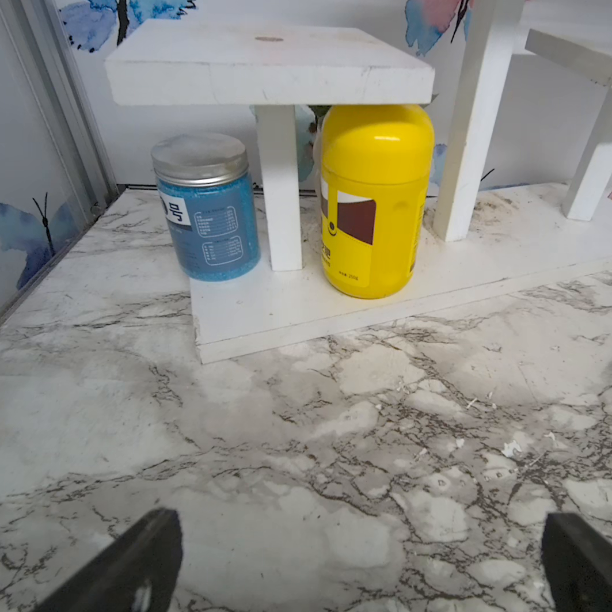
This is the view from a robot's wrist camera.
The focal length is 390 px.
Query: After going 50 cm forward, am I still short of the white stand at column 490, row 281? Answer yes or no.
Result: no
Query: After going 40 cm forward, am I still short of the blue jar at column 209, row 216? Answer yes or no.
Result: no
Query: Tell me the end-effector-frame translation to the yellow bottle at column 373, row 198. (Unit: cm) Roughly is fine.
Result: 1 cm to the right / 4 cm up / 18 cm forward
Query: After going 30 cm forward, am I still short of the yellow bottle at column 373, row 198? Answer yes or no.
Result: no
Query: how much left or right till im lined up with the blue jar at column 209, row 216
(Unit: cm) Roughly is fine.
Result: 10 cm to the left
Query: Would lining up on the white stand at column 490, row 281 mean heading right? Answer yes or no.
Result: yes
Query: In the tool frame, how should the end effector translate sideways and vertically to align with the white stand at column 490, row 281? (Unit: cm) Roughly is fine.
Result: 11 cm to the right / 4 cm down
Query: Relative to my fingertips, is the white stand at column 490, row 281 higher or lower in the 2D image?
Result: higher
